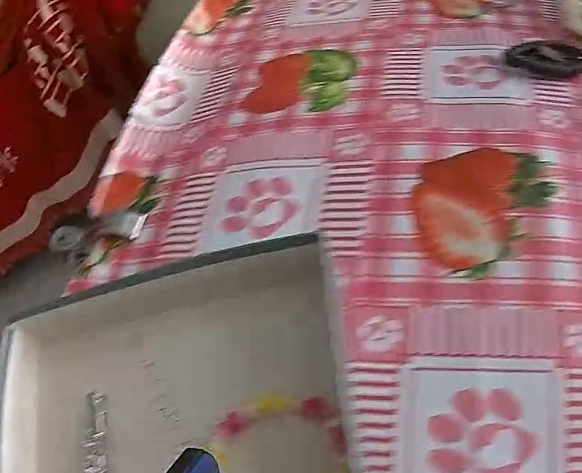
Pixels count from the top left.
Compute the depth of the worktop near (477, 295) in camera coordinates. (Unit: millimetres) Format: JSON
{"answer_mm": 204}

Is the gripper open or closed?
It can't be told from this photo, because too little of the gripper is in view.

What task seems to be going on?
It looks like small accessories are being picked up from or put into an open box, though the exact step isn't clear.

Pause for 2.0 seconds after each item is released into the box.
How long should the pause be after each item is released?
2.0 seconds

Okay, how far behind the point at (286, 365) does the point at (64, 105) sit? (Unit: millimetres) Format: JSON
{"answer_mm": 641}

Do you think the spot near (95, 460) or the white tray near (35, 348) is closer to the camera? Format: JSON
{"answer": "spot near (95, 460)"}

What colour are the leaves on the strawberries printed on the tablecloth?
The leaves are green.

